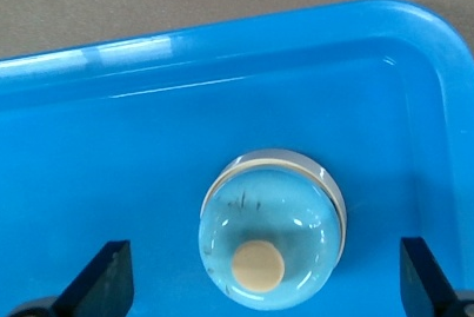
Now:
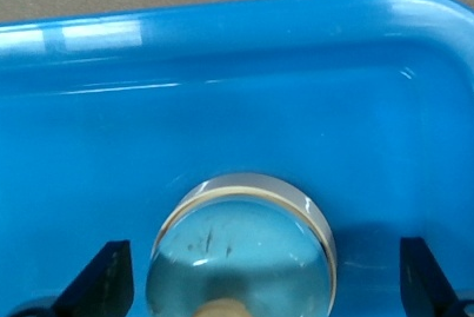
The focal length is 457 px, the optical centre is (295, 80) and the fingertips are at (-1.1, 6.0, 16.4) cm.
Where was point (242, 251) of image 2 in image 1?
[269, 206]
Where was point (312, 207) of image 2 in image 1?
[325, 174]
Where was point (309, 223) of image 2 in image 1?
[322, 185]
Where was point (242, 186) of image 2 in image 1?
[268, 159]
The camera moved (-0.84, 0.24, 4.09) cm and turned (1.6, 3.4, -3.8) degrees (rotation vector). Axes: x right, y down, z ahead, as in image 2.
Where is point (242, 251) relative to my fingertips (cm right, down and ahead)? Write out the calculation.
Same point in image 1: (269, 206)
Lens distortion: small
Without the rotation = (269, 206) rotated by (-1.6, -3.4, 3.8) degrees = (233, 218)
Disparity in y = 218 - 251 = -33 px
Pixels from centre = 218 - 80 = 138 px
Depth = (focal length · move down - pixels from centre · move ahead) / disparity = (457 · 0.24 - 138 · 4.09) / (-33) = (109.68 - 564.42) / (-33) = -454.74 / (-33) = 13.8 cm
Right of the camera = (x - centre x) · depth / focal length = (242 - 295) · 13.8 / 457 = -1.6 cm
Down from the camera = (y - centre y) · depth / focal length = (251 - 80) · 13.8 / 457 = 5.2 cm
Offset = (right, down, depth) - fingertips = (-1.6, 5.2, 13.8) - (-1.1, 6.0, 16.4) = (-0.5, -0.8, -2.6) cm
Between the fingers? maybe
